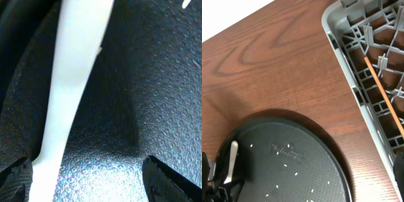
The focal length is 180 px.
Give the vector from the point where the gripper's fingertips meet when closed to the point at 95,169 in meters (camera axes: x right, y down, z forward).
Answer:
(0.004, 0.005, 0.008)

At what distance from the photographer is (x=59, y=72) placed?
9.0 centimetres

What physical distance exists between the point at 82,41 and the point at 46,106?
3.7cm

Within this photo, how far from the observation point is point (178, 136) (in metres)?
0.107

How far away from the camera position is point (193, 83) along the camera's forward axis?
102 mm

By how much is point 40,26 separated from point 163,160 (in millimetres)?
99

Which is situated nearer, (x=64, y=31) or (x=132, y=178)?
(x=64, y=31)

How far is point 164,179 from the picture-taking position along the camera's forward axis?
7.3 cm

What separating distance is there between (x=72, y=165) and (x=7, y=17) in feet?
0.266

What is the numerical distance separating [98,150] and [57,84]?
4.3cm

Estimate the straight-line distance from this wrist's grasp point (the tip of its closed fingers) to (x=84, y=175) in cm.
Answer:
1.2

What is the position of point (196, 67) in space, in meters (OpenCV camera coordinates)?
(0.051, -0.018, 0.101)

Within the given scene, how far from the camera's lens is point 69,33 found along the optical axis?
8.7 centimetres

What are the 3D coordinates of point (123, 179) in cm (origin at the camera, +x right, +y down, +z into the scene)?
(1.3, 4.6, 10.7)

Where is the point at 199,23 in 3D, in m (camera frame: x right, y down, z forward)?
(0.050, -0.040, 0.097)

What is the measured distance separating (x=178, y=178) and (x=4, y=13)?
0.098 meters

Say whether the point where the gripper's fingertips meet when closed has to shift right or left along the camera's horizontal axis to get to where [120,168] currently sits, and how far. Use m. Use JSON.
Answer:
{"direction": "right", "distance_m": 0.019}

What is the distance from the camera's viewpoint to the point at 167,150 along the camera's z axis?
108 millimetres

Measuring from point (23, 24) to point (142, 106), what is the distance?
0.072m

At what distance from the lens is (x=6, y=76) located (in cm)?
8.8

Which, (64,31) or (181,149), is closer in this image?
(64,31)

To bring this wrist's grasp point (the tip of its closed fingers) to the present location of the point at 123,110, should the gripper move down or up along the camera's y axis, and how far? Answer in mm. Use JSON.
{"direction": "up", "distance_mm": 29}

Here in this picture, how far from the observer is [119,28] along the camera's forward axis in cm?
9.1

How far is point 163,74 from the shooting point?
9.8cm
